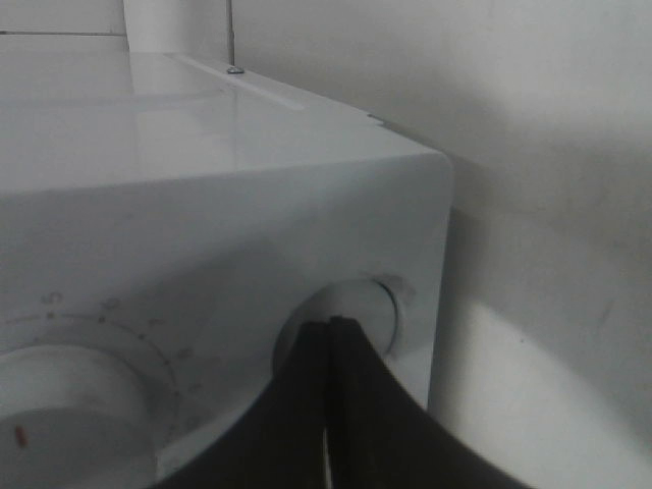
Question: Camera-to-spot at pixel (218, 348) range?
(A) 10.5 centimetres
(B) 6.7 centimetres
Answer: A

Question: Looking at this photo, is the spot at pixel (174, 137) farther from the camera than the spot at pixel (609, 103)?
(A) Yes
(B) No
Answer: A

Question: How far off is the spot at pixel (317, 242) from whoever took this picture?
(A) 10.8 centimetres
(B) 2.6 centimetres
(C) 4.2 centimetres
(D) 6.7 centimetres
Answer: A

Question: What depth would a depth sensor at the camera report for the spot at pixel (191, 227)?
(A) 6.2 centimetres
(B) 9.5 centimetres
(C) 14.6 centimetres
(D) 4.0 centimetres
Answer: B

